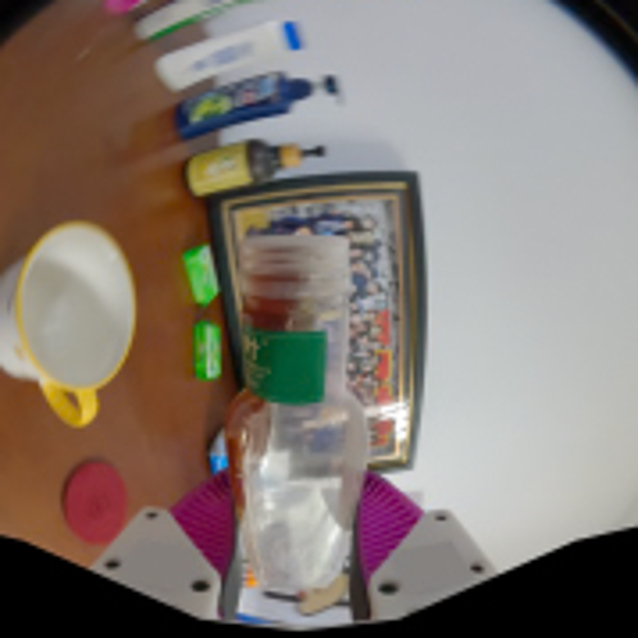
The range from the camera to the white table at (543,201) is nineteen inches.
The range from the camera to point (475,376) is twenty-four inches.
The range from the camera to the red bottle cap at (94,493) is eight inches.
The range from the camera to point (115,208) is ten inches.
